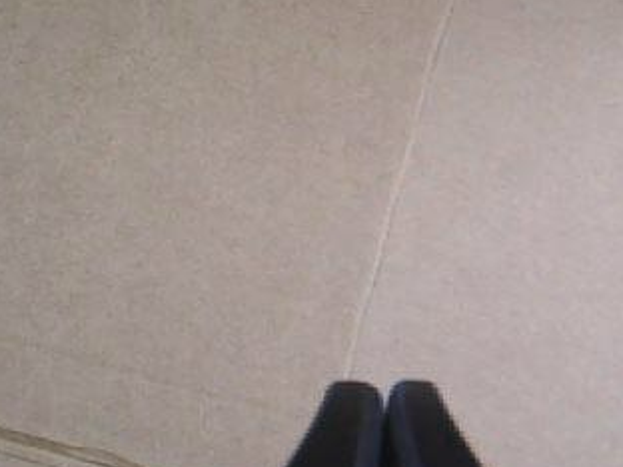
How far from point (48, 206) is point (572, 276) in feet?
0.436

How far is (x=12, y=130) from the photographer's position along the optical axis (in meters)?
0.266

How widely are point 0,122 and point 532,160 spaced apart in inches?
5.51

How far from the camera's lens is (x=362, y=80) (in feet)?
0.850

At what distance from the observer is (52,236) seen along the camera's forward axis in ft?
0.837

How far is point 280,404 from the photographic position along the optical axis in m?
0.233

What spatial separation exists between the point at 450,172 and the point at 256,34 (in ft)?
0.219

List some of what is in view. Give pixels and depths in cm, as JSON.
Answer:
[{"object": "lid", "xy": [136, 100], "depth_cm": 26.5}]

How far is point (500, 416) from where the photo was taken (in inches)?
8.86

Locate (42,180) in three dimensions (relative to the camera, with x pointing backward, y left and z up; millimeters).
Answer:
(-261, 69, 14)

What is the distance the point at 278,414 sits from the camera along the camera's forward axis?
0.232 meters

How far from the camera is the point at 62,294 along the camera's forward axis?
24.9cm

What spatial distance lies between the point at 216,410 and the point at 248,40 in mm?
100

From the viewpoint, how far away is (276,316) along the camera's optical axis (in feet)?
0.788

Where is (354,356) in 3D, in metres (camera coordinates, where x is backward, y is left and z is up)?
(-0.234, -0.010, -0.029)
